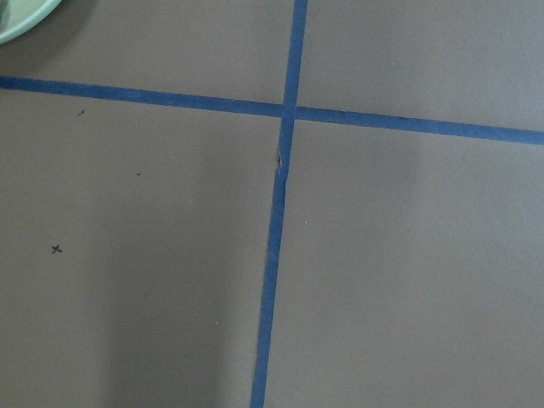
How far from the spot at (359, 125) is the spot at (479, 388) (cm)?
21.9 cm
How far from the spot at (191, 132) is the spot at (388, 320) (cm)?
20.7 cm
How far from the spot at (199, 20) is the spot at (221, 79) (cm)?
4.9 cm
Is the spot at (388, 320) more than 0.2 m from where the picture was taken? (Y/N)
Y
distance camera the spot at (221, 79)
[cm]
30.7 cm
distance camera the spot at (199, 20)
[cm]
30.8 cm
